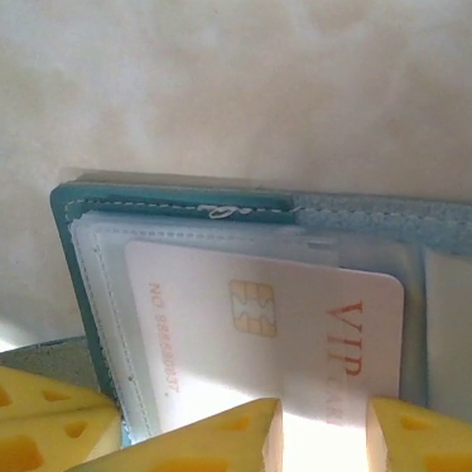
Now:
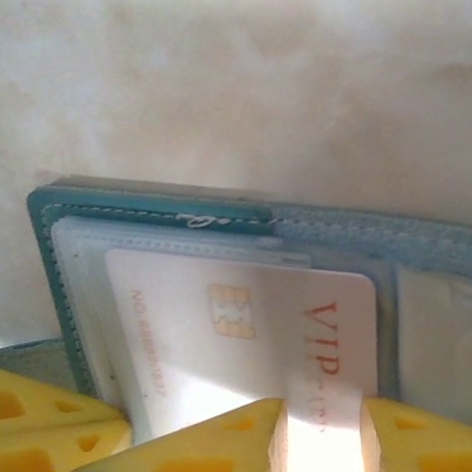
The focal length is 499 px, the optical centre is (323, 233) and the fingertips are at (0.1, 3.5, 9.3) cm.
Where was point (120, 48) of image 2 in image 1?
[169, 28]
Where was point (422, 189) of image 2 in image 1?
out of view
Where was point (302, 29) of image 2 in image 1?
[363, 0]
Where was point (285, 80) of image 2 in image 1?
[343, 55]
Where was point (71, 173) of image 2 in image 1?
[99, 167]
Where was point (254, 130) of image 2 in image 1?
[307, 111]
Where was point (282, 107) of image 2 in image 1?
[338, 86]
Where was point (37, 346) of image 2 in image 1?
[63, 343]
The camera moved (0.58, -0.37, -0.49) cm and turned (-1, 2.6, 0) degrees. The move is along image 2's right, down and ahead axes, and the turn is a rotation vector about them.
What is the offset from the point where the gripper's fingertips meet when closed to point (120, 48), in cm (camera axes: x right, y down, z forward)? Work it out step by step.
Same point in image 1: (169, 28)
Lens distortion: small
Corrected for the turn = (169, 28) rotated by (1, -2.6, 0) degrees = (143, 15)
Parallax in y = 15 - 48 = -33 px
Pixels from centre = 15 - 233 = -218 px
Depth = (focal length * move down - pixels from centre * move ahead) / parallax = (499 * (-0.37) - (-218) * (-0.49)) / (-33) = (-184.63 - 106.82) / (-33) = -291.45 / (-33) = 8.8 cm
Right of the camera = (x - centre x) * depth / focal length = (120 - 323) * 8.8 / 499 = -3.6 cm
Down from the camera = (y - centre y) * depth / focal length = (48 - 233) * 8.8 / 499 = -3.3 cm
Offset = (right, down, depth) - fingertips = (-3.6, -3.3, 8.8) - (0.1, 3.5, 9.3) = (-3.7, -6.8, -0.5) cm
If I closed now, would that point be between the fingertips? no
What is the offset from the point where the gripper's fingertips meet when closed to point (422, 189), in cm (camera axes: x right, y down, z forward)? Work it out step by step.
Same point in image 1: out of view, so can't triangulate
Depth by eye ≈ 7.9 cm
Right of the camera = (x - centre x) * depth / focal length = (422 - 323) * 7.9 / 499 = 1.6 cm
Down from the camera = (y - centre y) * depth / focal length = (189 - 233) * 7.9 / 499 = -0.7 cm
Offset = (right, down, depth) - fingertips = (1.6, -0.7, 7.9) - (0.1, 3.5, 9.3) = (1.5, -4.2, -1.4) cm
If I closed now, would that point be between the fingertips? no
